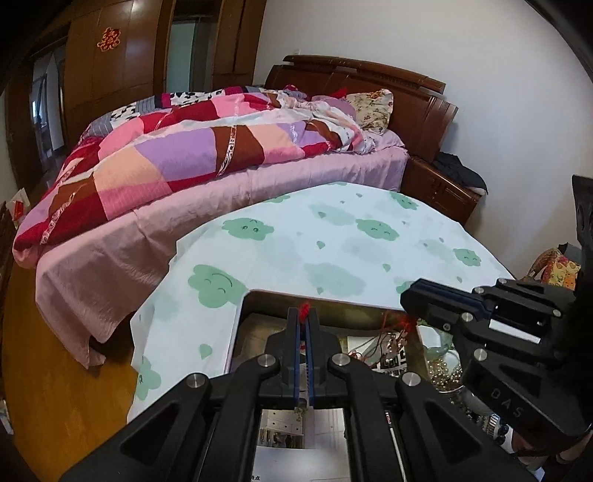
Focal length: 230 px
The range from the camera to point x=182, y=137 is 22.9 inches.
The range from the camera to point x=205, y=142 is 24.0 inches.
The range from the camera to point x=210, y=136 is 24.7 inches.
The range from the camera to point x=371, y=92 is 51.0 inches.
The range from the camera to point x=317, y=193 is 14.6 inches.
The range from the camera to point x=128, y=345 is 25.7 inches.
